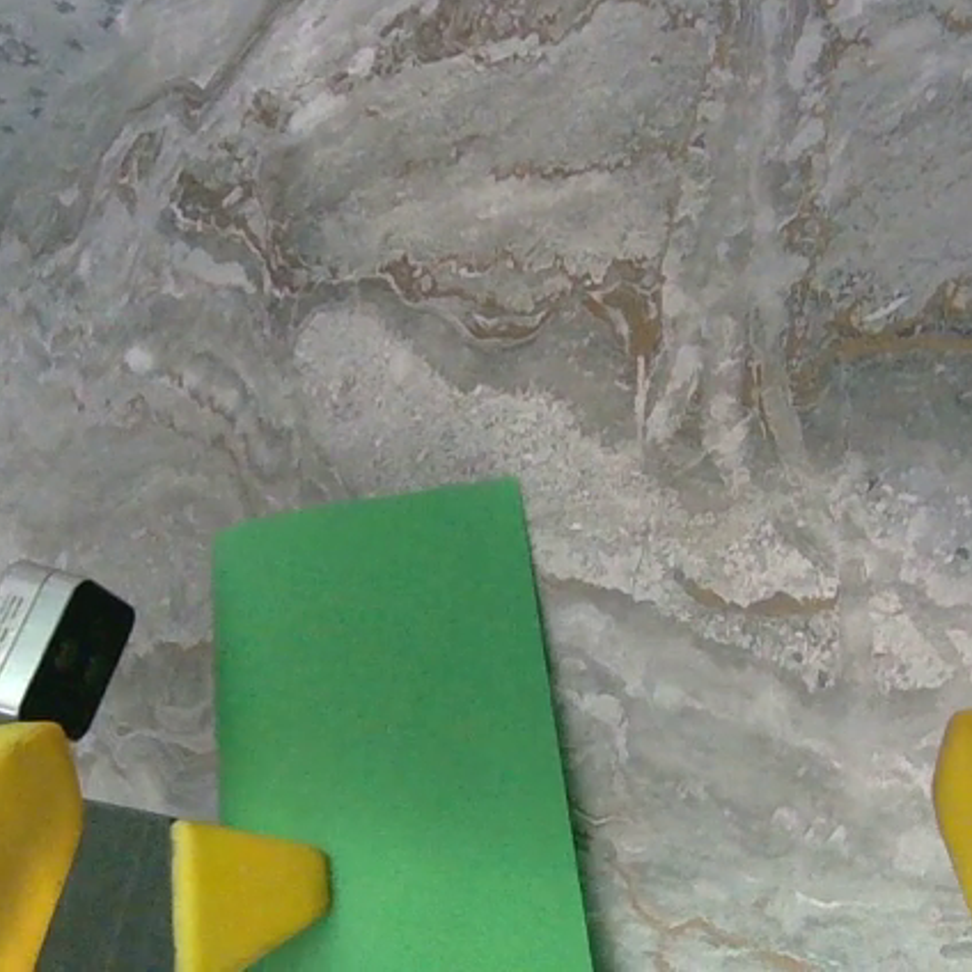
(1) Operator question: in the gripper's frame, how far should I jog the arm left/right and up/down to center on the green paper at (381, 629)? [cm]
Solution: 3.5 cm left, 9.7 cm down
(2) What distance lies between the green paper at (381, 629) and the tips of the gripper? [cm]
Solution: 17.8 cm
